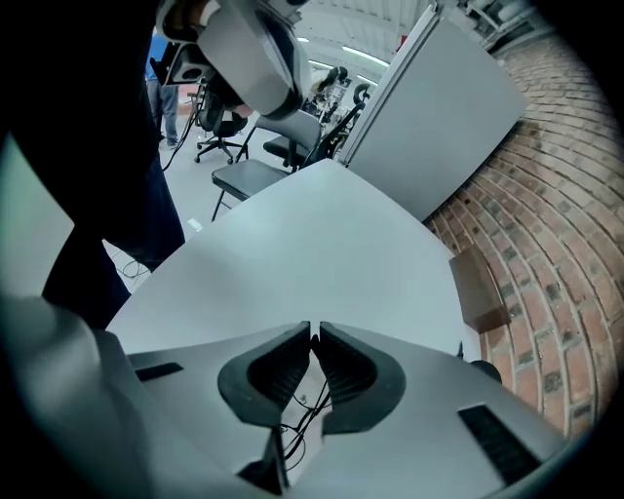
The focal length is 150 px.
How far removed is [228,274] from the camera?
123 mm

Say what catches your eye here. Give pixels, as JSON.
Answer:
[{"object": "glasses", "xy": [304, 410]}]

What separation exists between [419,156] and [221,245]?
752 millimetres

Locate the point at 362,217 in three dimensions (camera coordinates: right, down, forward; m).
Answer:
(0.091, -0.062, 0.272)

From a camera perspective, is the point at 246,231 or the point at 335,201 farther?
the point at 335,201

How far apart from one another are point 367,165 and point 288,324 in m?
0.710

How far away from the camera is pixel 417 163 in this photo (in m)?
0.504

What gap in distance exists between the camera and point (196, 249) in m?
0.122

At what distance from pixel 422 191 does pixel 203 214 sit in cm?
140.8

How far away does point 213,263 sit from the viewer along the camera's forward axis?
0.401 ft

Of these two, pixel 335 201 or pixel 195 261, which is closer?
pixel 195 261

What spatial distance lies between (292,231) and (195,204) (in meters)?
1.272

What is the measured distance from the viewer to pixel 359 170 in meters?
0.627

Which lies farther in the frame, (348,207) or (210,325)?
(348,207)

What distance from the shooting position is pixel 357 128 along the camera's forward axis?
0.505 meters

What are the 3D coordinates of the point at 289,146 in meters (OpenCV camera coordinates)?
(-0.191, -0.756, 0.933)

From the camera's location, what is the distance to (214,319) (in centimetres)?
9.8

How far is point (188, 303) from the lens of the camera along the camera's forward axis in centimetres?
9.5
